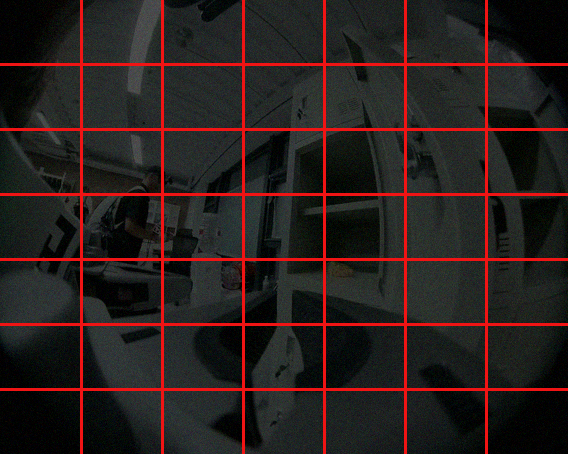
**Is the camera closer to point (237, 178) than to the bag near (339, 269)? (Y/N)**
N

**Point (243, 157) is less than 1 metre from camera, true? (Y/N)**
N

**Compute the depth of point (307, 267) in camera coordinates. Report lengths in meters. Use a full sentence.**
The depth of point (307, 267) is 0.47 metres.

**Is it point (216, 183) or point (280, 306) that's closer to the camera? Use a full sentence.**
Looking at point (216, 183) and point (280, 306), what sits nearer the lens is point (280, 306).

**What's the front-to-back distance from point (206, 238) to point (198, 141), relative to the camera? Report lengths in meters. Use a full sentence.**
With point (206, 238) set to zero depth, point (198, 141) sits at 0.79 metres.

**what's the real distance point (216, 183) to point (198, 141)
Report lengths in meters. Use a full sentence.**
In the real scene, point (216, 183) and point (198, 141) are separated by 1.21 metres, point to point.

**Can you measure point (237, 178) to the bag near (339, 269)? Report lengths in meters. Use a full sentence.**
The distance separating point (237, 178) and the bag near (339, 269) is roughly 2.61 metres.

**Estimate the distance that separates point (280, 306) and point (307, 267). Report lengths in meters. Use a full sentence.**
The actual distance between point (280, 306) and point (307, 267) is close to 0.17 metres.

